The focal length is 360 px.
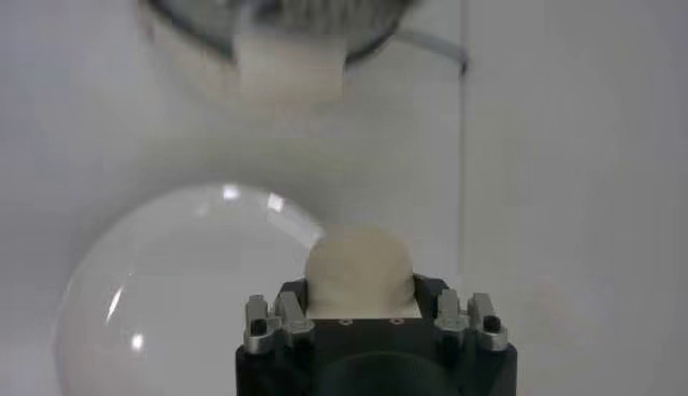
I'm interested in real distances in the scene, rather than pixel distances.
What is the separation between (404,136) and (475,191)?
135 millimetres

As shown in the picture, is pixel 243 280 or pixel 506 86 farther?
pixel 506 86

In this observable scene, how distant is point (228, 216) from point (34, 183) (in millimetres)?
193

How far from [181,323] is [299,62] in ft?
1.035

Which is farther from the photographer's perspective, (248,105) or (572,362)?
(248,105)

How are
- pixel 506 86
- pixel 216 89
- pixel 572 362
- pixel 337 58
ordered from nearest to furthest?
pixel 337 58 → pixel 572 362 → pixel 216 89 → pixel 506 86

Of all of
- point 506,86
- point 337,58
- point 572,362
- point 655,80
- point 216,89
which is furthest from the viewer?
point 506,86

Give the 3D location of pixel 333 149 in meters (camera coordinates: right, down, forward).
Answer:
(-0.019, -0.072, 0.487)

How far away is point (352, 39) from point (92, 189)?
317 mm

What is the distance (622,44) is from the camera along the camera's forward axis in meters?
0.359

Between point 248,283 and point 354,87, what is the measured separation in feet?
0.980

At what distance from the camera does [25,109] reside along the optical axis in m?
0.363

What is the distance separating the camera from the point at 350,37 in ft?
0.913

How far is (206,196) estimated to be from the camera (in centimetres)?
39.8

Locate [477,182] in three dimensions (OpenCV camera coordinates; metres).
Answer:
(0.194, -0.030, 0.532)

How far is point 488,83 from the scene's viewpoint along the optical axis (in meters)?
0.529

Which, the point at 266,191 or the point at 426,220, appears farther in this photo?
the point at 426,220

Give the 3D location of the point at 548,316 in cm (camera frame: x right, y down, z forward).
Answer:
(22.9, 13.0, 40.3)

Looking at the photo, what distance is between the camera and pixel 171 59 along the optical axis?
1.368ft

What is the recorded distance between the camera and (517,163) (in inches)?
18.36

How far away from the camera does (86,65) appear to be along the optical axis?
38.5 centimetres

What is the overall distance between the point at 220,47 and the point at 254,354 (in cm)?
24.1

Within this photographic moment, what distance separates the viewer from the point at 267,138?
455mm
